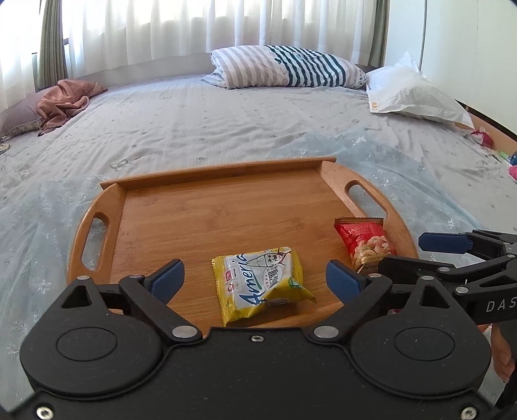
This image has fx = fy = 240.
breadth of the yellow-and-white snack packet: 79 millimeters.
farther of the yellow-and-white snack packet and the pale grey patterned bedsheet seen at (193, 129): The pale grey patterned bedsheet.
